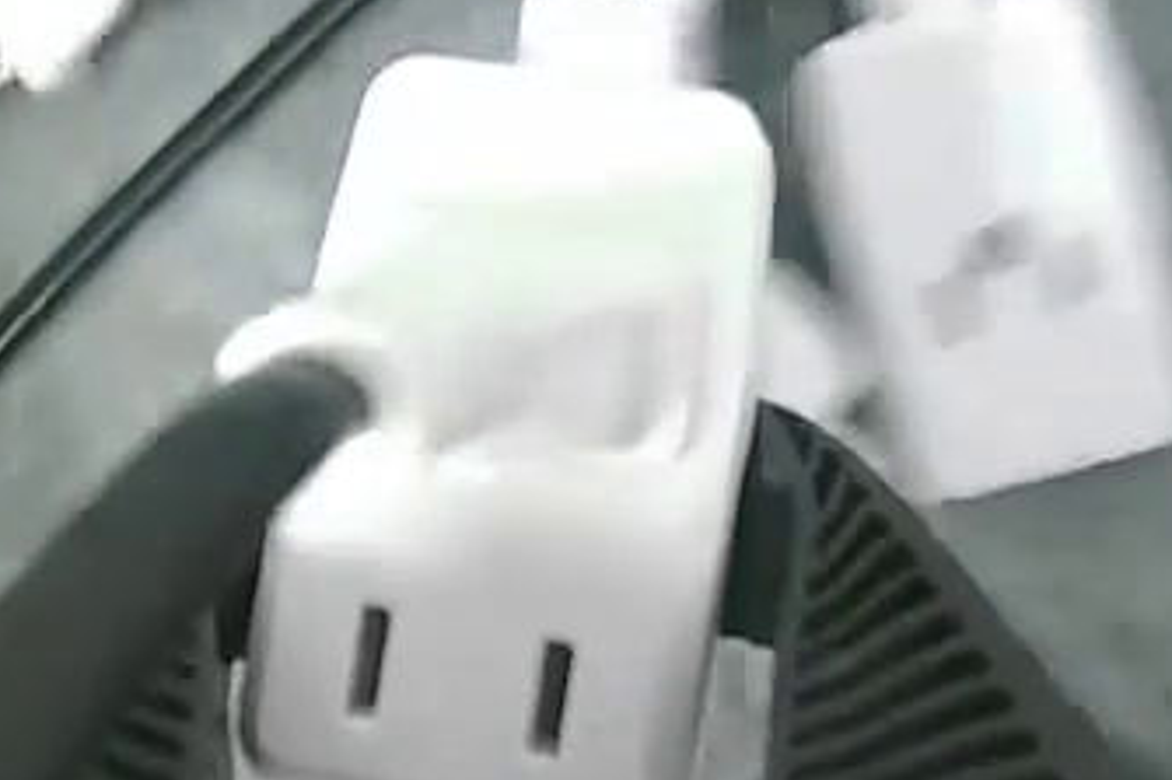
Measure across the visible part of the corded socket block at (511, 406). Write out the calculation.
Physical size ~ 2.5 cm
Edge pixels: (374, 383), (743, 445)
Size in the image = sqrt((743 - 374)**2 + (445 - 383)**2) = 374 px
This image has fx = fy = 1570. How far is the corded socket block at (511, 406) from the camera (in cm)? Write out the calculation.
Depth = focal length * physical size / size in the image = 1570 * 2.5 / 374 = 10.5 cm
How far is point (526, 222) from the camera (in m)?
0.108
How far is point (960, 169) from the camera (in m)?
0.175
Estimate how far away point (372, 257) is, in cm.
10.7
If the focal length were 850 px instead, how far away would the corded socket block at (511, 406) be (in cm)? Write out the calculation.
Depth = focal length * physical size / size in the image = 850 * 2.5 / 374 = 5.7 cm
